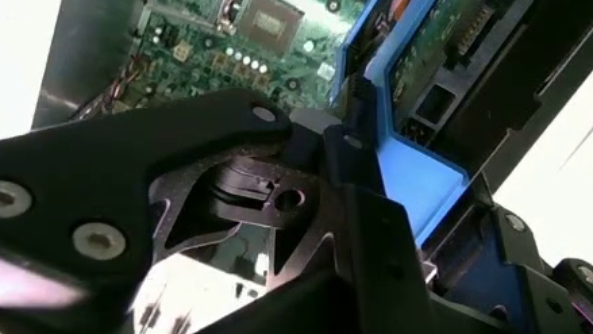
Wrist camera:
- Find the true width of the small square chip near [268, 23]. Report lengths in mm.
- Roughly 41 millimeters.
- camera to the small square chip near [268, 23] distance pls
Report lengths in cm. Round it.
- It's roughly 42 centimeters from the lens.
